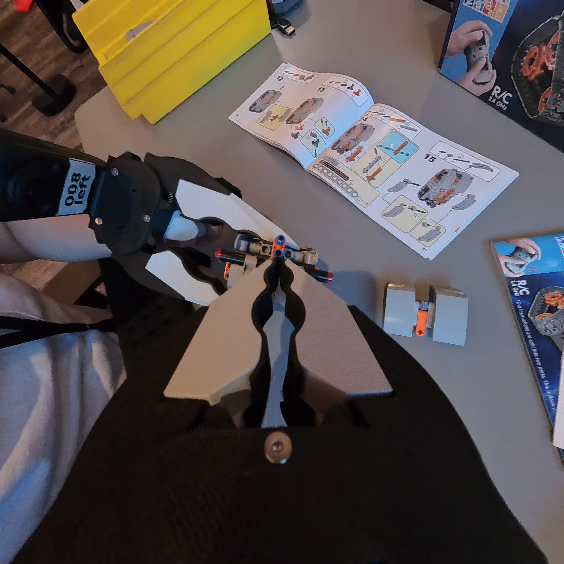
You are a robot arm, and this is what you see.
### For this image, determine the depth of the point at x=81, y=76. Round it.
It's 210 cm away.

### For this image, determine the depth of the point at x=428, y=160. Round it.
It's 27 cm away.

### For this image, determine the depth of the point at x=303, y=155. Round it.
It's 31 cm away.

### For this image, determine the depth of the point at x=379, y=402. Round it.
It's 6 cm away.

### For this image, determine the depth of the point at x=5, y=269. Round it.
It's 160 cm away.

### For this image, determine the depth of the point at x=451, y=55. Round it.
It's 27 cm away.

